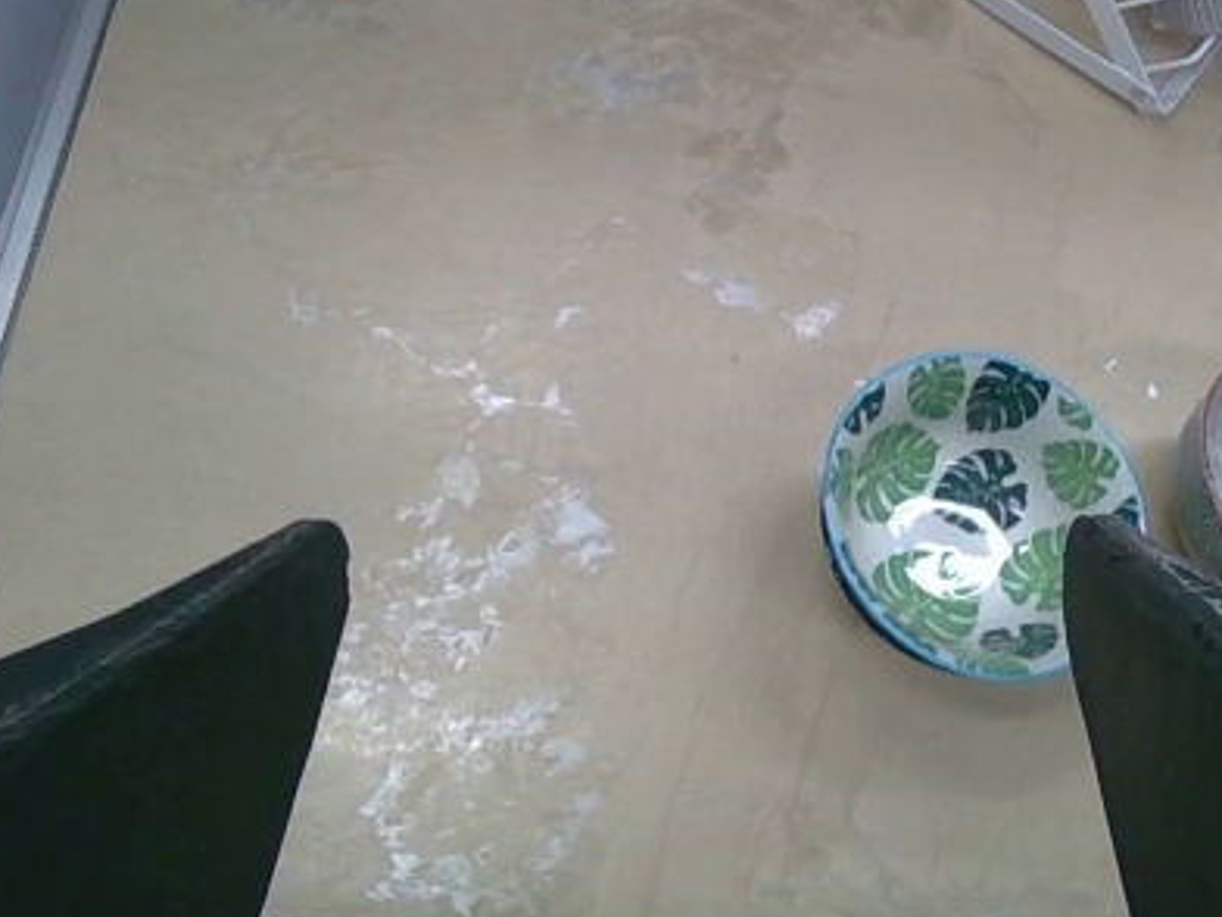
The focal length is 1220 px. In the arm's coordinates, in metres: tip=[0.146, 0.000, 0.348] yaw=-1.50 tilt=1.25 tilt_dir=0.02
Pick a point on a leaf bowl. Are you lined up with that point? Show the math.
Leaf bowl: pixel (964, 460)
Going straight down, the gripper lands at: (606, 762)
Offset right in the picture ≈ 0.136 m
Offset up in the picture ≈ 0.114 m
Picture right, in the arm's axes = (cos(yaw), sin(yaw)) = (cos(-1.50), sin(-1.50)) = (0.071, -0.997)
Picture up, in the arm's axes = (-sin(yaw), cos(yaw)) = (0.997, 0.071)
Move = offset right × picture right + offset up × picture up = 0.136 × (0.071, -0.997) + 0.114 × (0.997, 0.071) = (0.123, -0.127) m
Goal = tip + move = (0.146, 0.000) + (0.123, -0.127) = (0.269, -0.127) m
Length of the move = √(0.123² + (-0.127)²) = 0.177 m
Lined up (within 0.02 m)? 0.177 ≥ 0.02, so no
